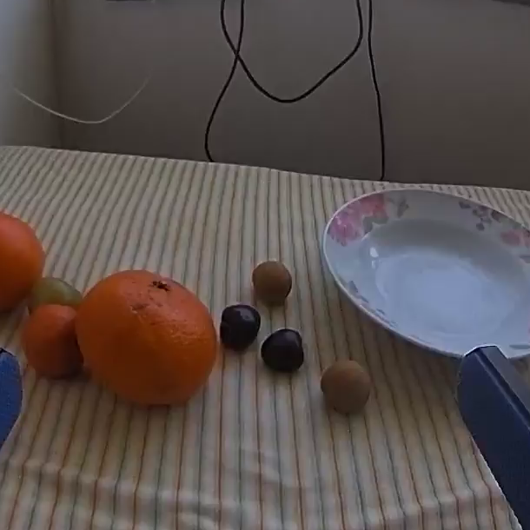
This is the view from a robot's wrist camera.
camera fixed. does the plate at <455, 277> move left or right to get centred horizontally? left
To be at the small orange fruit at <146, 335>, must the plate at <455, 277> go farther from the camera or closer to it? closer
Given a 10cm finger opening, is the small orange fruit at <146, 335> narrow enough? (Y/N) Y
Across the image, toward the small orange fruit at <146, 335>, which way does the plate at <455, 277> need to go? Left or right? left
